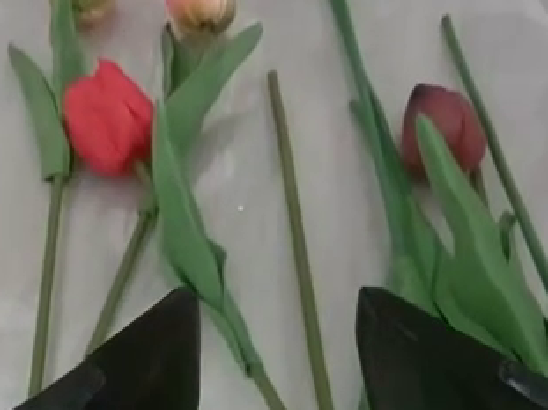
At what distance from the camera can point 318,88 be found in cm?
27.8

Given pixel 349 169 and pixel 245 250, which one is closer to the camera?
pixel 245 250

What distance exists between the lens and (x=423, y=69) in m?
0.289

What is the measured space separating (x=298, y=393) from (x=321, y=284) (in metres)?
0.043

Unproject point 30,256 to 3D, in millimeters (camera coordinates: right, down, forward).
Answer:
(-97, 20, 219)

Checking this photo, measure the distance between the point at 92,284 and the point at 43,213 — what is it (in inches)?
1.65

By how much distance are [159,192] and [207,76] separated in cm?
5.6

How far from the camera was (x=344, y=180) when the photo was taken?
9.70 inches

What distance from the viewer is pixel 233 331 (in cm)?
20.3

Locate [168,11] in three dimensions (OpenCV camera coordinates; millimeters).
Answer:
(-58, -106, 310)

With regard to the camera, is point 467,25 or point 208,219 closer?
point 208,219

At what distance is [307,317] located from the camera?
0.683 ft

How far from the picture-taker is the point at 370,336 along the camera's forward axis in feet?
0.319

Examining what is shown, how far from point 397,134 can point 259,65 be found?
77 mm

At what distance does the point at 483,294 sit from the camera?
189 millimetres

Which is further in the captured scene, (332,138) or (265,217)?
(332,138)

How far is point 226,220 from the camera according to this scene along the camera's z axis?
23.3 cm

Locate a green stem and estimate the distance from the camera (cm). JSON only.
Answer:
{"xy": [295, 229], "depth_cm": 23.0}
